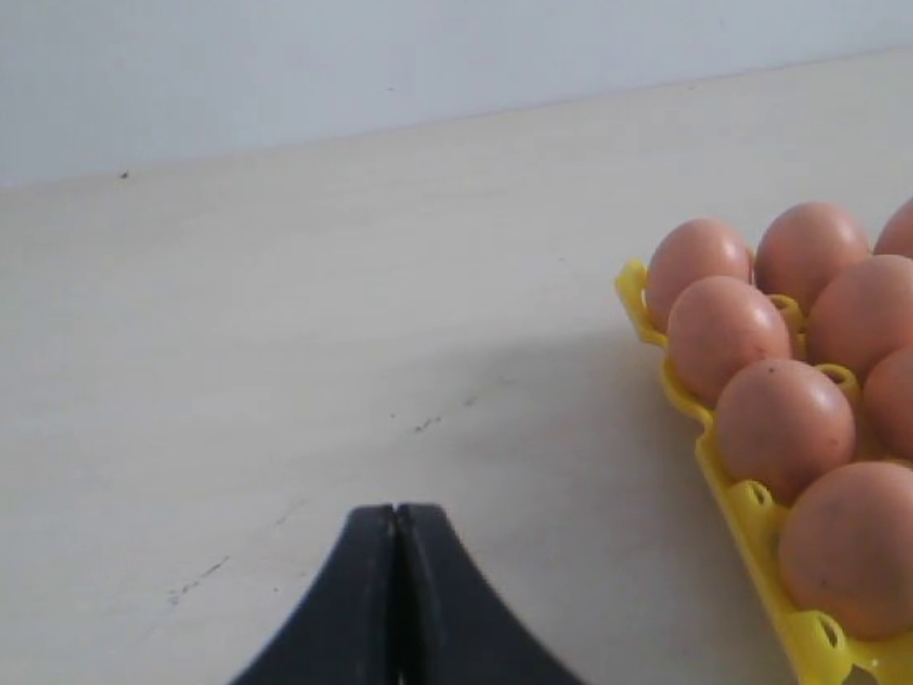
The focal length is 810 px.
the tray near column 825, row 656 separation from fingertips (cm)	16
sideways move to the brown egg near column 726, row 327 (cm; count right as positive)	12
forward distance from the gripper tips along the approach axis to the brown egg near column 726, row 327 (cm)	17
